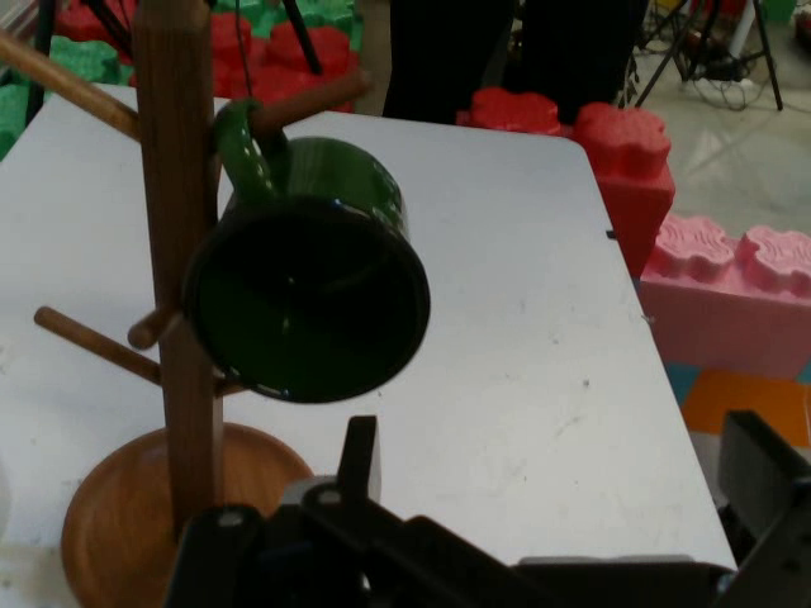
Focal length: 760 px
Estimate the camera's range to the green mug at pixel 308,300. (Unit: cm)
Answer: approx. 35.6 centimetres
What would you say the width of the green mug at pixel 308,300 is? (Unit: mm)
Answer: approx. 79 millimetres
